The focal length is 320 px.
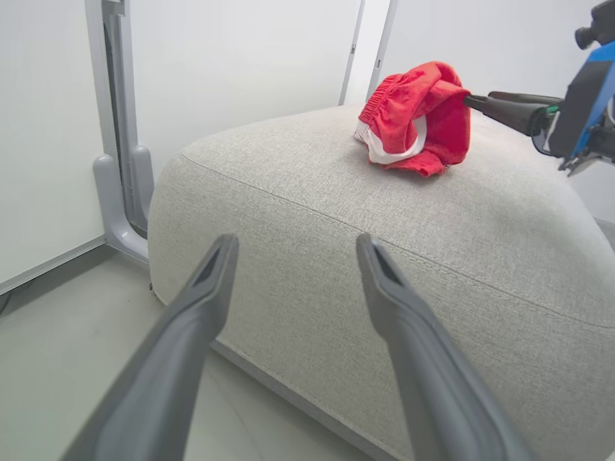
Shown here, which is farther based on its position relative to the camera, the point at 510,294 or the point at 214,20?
the point at 214,20

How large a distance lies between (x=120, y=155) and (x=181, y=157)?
0.977 ft

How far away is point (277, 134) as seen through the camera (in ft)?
1.387

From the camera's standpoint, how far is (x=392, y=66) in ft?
3.905

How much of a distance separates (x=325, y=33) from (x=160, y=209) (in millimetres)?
974

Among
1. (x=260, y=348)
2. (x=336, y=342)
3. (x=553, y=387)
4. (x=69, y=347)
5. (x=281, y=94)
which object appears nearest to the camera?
(x=553, y=387)

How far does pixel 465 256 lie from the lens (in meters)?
0.265

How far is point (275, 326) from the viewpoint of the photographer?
0.348 metres

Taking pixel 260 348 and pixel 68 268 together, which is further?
pixel 68 268

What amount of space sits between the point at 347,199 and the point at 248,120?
0.687m

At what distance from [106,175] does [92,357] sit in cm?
31.8

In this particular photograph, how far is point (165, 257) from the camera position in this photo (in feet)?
1.349

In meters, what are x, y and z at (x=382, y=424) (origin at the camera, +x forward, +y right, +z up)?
(0.320, 0.076, -0.198)

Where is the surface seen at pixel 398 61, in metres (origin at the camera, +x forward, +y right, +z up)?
(1.172, 0.352, 0.652)

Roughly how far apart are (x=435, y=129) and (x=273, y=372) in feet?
1.119

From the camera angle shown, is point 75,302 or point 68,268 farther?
point 68,268

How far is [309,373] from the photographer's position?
1.144ft

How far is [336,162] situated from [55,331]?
540mm

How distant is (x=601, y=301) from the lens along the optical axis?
9.49 inches

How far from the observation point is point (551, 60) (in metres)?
0.968

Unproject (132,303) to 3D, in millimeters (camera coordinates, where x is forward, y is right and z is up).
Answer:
(591, -330, -139)

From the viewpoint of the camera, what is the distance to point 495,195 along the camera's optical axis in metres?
0.337

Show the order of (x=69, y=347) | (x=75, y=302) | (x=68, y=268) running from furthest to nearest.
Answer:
1. (x=68, y=268)
2. (x=75, y=302)
3. (x=69, y=347)
